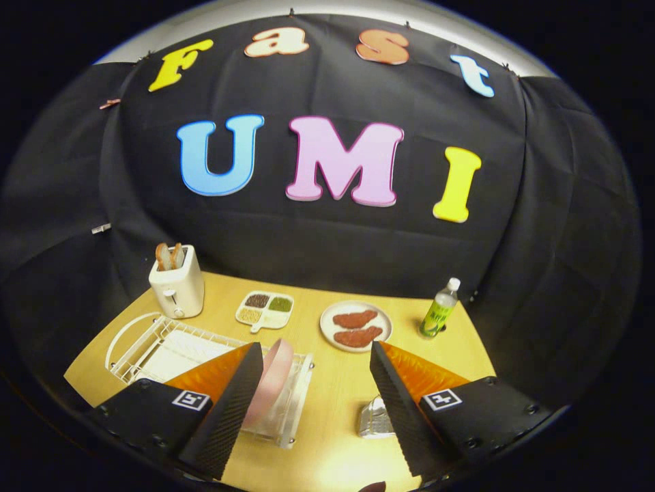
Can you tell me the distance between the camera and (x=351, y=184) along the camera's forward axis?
2.221 feet

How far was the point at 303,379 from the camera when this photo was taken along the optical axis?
0.352 metres

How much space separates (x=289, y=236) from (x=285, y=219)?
72mm

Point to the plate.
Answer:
(271, 383)

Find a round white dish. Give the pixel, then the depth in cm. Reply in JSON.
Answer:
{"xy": [355, 326], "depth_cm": 56.5}

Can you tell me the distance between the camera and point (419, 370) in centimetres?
9.5

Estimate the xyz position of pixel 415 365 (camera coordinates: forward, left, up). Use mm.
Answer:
(102, -50, -76)

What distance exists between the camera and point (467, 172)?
0.651m

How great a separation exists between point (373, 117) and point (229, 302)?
80.4cm

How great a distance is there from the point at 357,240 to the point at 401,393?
691 millimetres

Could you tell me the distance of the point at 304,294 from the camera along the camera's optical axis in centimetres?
70.8

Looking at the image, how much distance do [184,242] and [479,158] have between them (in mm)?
1190

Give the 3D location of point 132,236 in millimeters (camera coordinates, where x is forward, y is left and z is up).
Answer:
(707, 857, 63)

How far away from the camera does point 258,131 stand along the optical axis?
0.592 meters

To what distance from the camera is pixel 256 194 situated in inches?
26.86

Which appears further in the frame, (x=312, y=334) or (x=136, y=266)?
(x=136, y=266)

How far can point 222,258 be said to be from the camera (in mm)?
786

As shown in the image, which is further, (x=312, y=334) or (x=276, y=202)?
(x=276, y=202)

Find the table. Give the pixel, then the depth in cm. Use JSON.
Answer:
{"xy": [343, 409], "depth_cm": 33.1}

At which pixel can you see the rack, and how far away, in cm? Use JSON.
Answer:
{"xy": [151, 345], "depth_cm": 39.1}

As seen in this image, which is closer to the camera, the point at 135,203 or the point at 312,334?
the point at 312,334

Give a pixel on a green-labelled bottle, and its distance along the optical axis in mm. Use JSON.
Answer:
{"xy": [440, 311], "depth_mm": 487}

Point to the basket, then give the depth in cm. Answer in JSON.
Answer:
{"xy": [290, 412], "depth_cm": 31.0}
